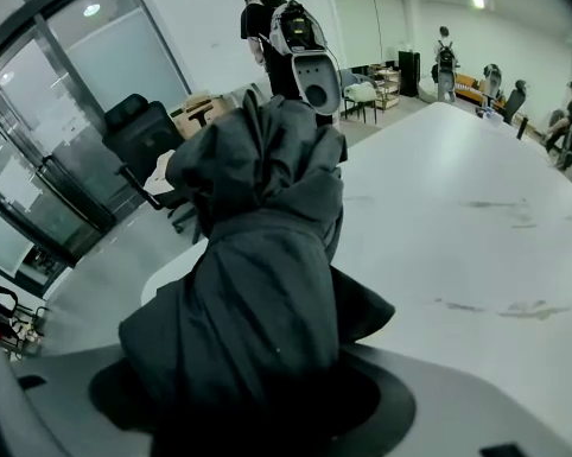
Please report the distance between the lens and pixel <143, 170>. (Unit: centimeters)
102.1
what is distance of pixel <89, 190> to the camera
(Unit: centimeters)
125.8
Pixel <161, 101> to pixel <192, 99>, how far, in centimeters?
56.4
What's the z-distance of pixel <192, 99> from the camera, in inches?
50.4
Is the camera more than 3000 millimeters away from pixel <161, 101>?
No
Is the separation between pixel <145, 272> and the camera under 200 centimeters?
Yes
